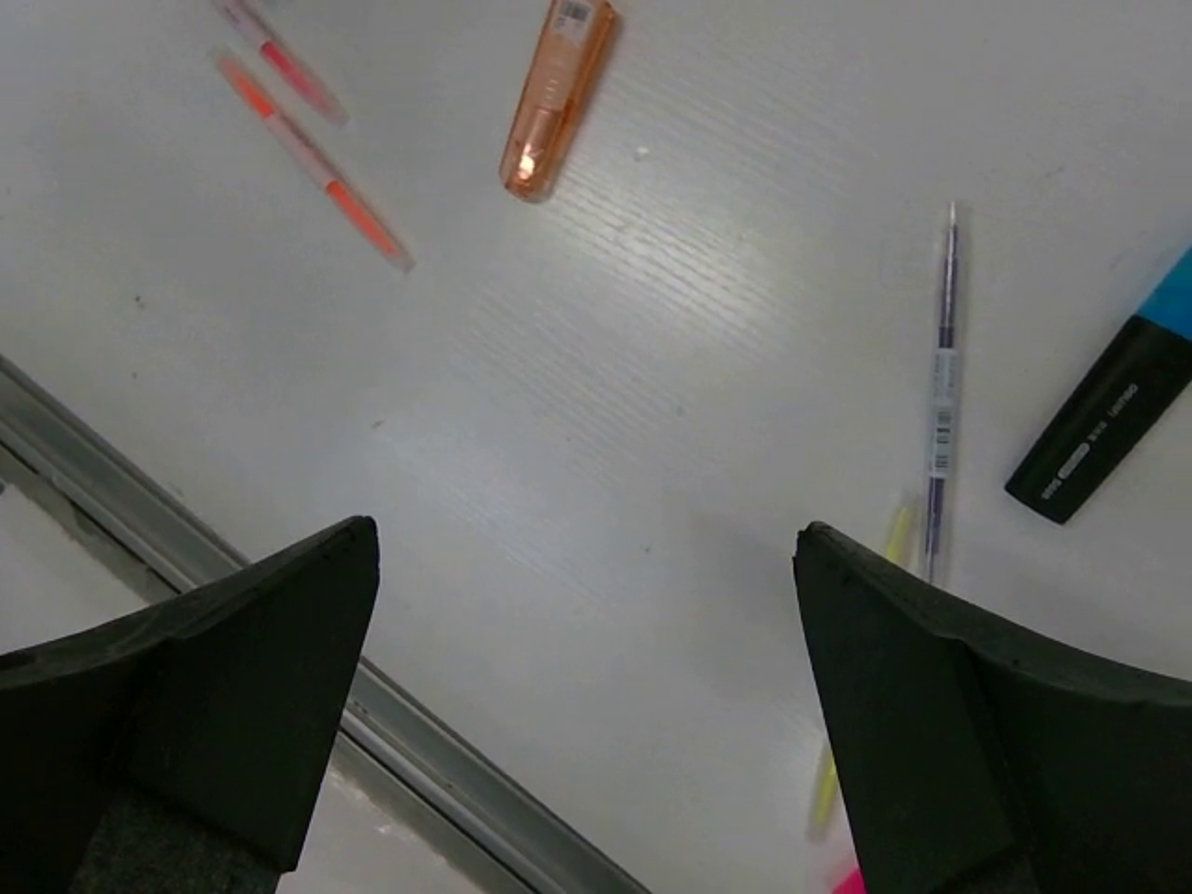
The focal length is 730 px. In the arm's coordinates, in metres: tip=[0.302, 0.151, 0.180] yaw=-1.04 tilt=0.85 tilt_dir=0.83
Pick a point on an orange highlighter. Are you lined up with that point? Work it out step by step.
Orange highlighter: at (254, 94)
Going straight down, the gripper lands at: (725, 462)
Error right in the picture ~ -0.235 m
Error up in the picture ~ 0.176 m
Picture right, in the arm's axes = (cos(yaw), sin(yaw)) = (cos(-1.04), sin(-1.04)) = (0.506, -0.862)
Picture up, in the arm's axes = (-sin(yaw), cos(yaw)) = (0.862, 0.506)
Move = error right * picture right + error up * picture up = -0.235 * (0.506, -0.862) + 0.176 * (0.862, 0.506) = (0.033, 0.292) m
New position = tip + move = (0.302, 0.151) + (0.033, 0.292) = (0.335, 0.443) m
Length of the move = sqrt(0.033**2 + 0.292**2) = 0.294 m
Lined up (within 0.02 m)? 0.294 >= 0.02, so no
